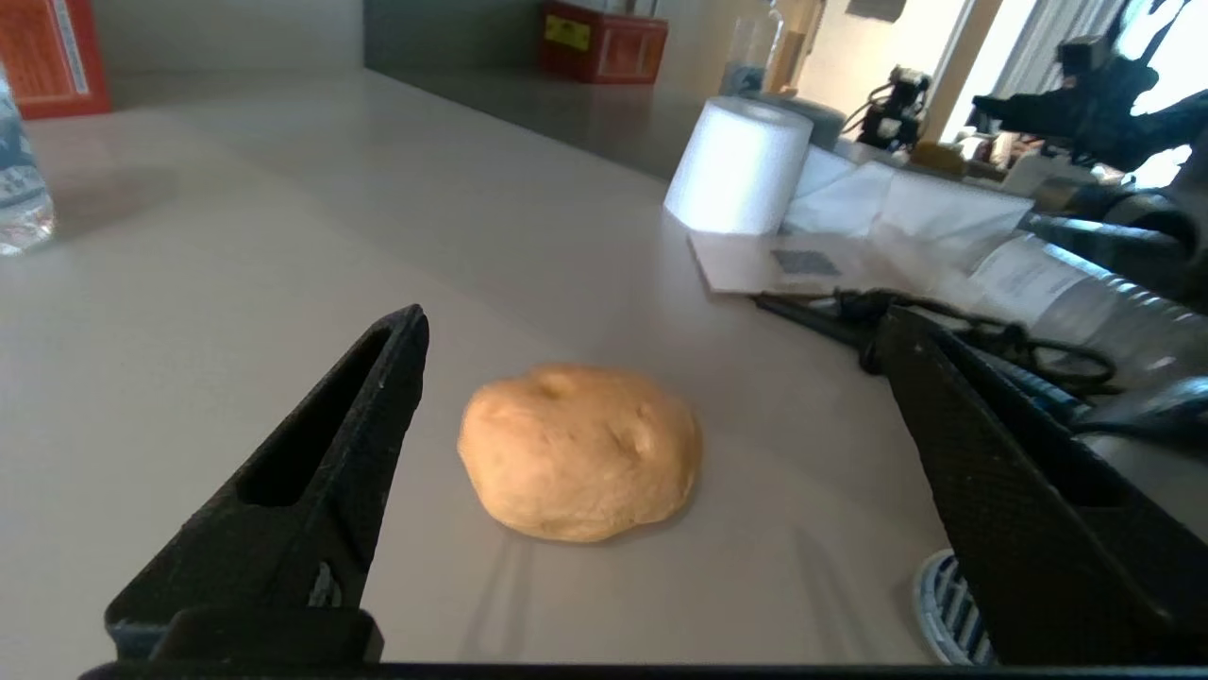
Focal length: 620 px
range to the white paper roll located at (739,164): 48 centimeters
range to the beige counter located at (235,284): 32 centimeters
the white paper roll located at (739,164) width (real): 9 centimeters
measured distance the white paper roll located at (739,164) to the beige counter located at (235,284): 35 centimeters
